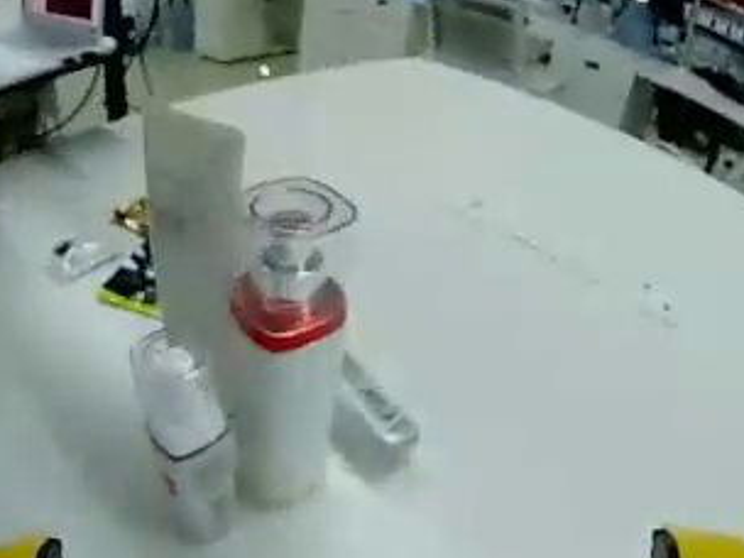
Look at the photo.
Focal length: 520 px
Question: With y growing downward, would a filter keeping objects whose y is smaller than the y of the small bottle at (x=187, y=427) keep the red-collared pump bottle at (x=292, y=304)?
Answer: yes

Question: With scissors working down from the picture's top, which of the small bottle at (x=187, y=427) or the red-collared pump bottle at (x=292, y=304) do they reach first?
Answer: the red-collared pump bottle

